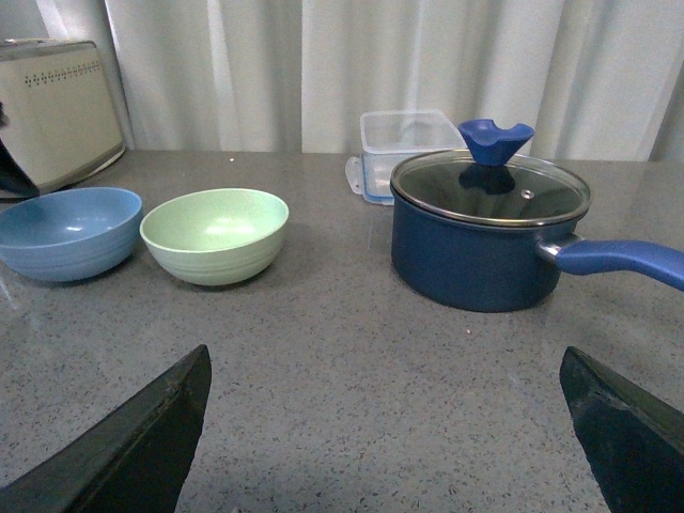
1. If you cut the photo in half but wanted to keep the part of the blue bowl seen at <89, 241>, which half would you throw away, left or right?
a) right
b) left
a
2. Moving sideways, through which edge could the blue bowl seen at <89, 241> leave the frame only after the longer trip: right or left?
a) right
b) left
a
